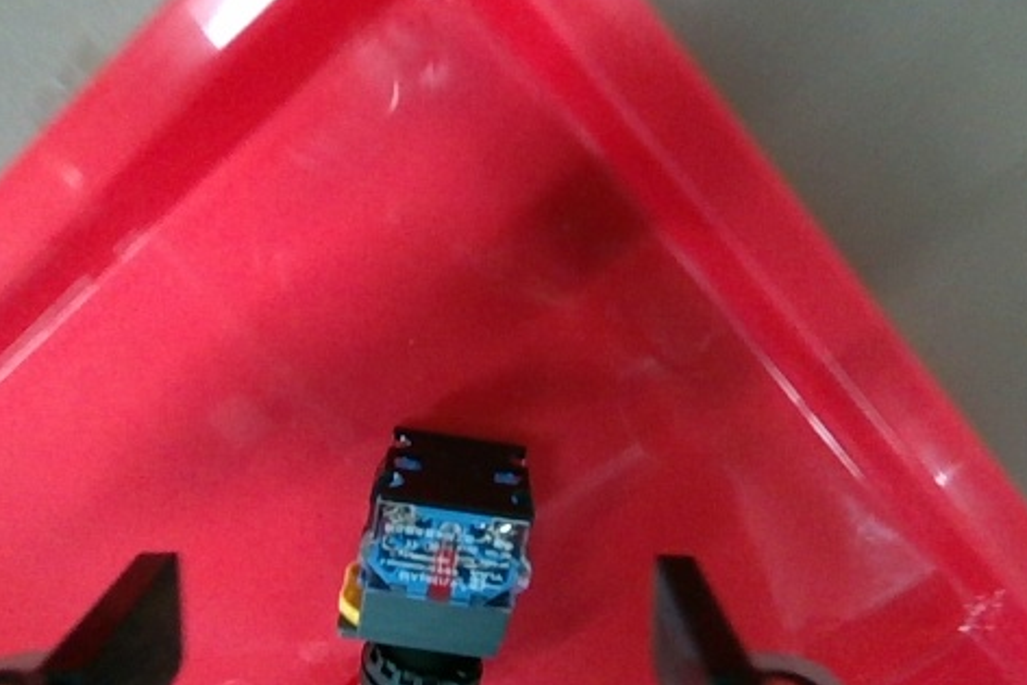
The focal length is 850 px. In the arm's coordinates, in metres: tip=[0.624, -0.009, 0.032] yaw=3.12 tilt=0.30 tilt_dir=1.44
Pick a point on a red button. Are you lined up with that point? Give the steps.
Red button: pixel (447, 566)
Going straight down, the gripper lands at: (424, 538)
Gap right in the image ≈ 0.005 m
Gap up in the image ≈ -0.007 m
Image right, in the arm's axes = (cos(yaw), sin(yaw)) = (cos(3.12), sin(3.12)) = (-1.000, 0.022)
Image up, in the arm's axes = (-sin(yaw), cos(yaw)) = (-0.022, -1.000)
Move = gap right × image right + gap up × image up = 0.005 × (-1.000, 0.022) + (-0.007) × (-0.022, -1.000) = (-0.005, 0.007) m
Goal = tip + move = (0.624, -0.009) + (-0.005, 0.007) = (0.619, -0.002) m
Distance to move = √((-0.005)² + 0.007²) = 0.009 m
Lined up (within 0.02 m)? 0.009 < 0.02, so yes
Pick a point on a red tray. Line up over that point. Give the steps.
Red tray: pixel (703, 229)
Going straight down, the gripper lands at: (424, 538)
Gap right in the image ≈ 0.056 m
Gap up in the image ≈ 0.062 m
Image right, in the arm's axes = (cos(yaw), sin(yaw)) = (cos(3.12), sin(3.12)) = (-1.000, 0.022)
Image up, in the arm's axes = (-sin(yaw), cos(yaw)) = (-0.022, -1.000)
Move = gap right × image right + gap up × image up = 0.056 × (-1.000, 0.022) + 0.062 × (-0.022, -1.000) = (-0.057, -0.061) m
Goal = tip + move = (0.624, -0.009) + (-0.057, -0.061) = (0.567, -0.070) m
Distance to move = √((-0.057)² + (-0.061)²) = 0.083 m
Lined up to begin with (within 0.02 m)? 0.083 ≥ 0.02, so no
